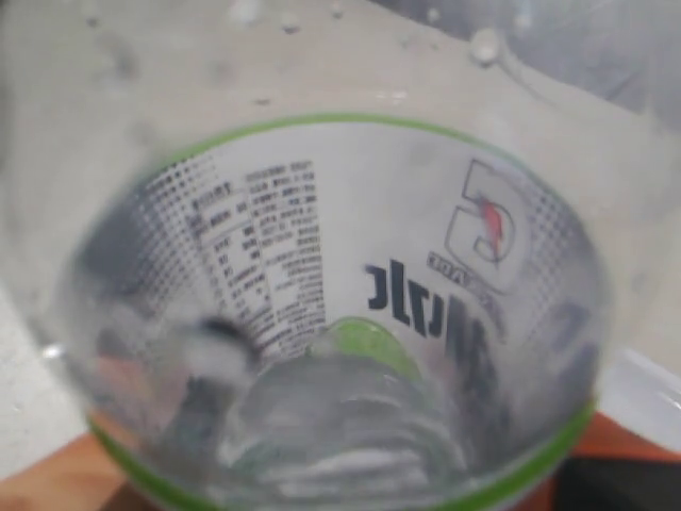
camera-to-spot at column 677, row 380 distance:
0.23 metres
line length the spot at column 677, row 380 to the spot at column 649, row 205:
0.16 metres
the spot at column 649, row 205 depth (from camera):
0.35 metres
